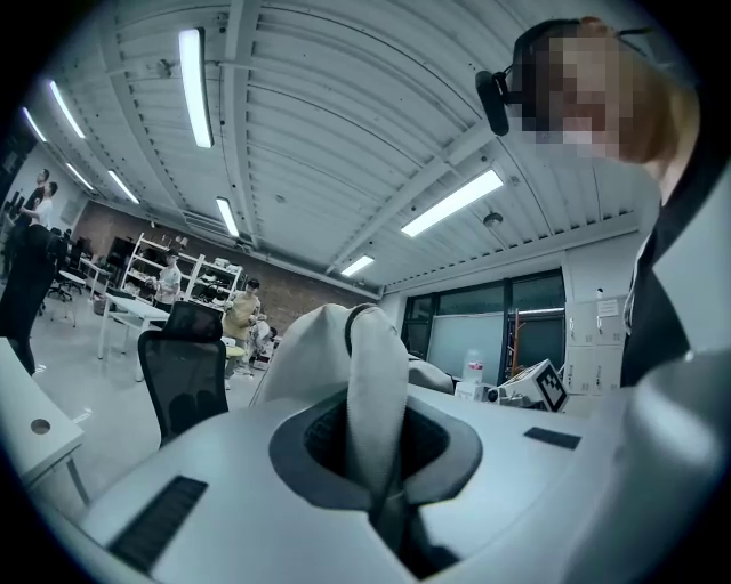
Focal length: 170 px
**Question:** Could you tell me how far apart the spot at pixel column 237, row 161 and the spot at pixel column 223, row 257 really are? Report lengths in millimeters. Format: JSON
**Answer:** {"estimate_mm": 3208}

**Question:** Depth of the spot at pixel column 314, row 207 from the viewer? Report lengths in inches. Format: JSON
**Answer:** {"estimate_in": 100.0}

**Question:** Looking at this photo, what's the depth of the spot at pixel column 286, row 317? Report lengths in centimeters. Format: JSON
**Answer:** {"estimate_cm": 446.5}

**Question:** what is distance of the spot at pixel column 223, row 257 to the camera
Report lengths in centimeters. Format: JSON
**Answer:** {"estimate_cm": 374.1}

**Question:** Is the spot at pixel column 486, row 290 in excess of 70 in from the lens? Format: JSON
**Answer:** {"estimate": true}

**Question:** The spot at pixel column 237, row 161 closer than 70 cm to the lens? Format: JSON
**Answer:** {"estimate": false}

